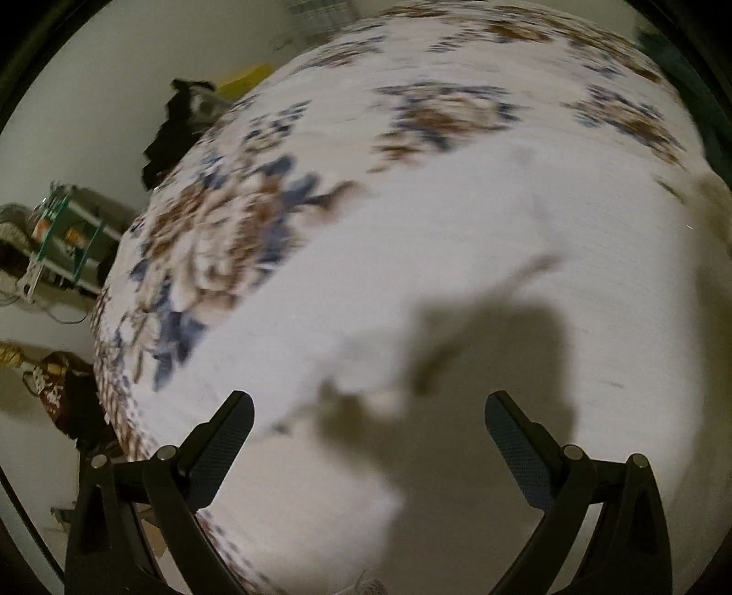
Depth estimate for the point at (519, 134), please. Use cm.

Around 22.4 centimeters.

Is a floral cover visible? (Y/N)

Y

